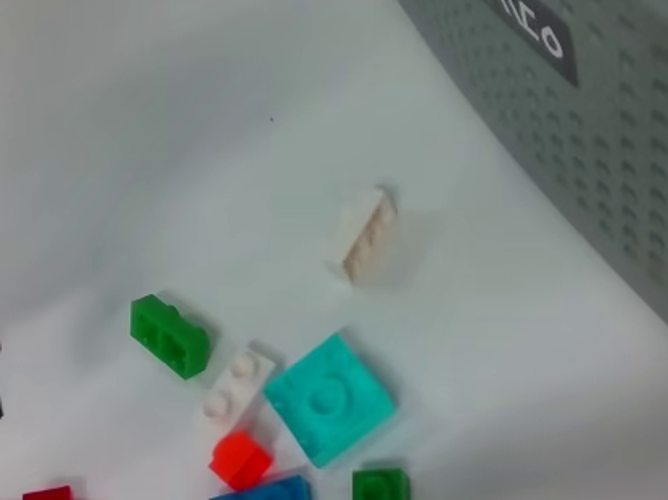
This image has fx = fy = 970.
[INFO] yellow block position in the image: Can't see any yellow block.
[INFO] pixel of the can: Not in the image.
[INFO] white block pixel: (240, 383)
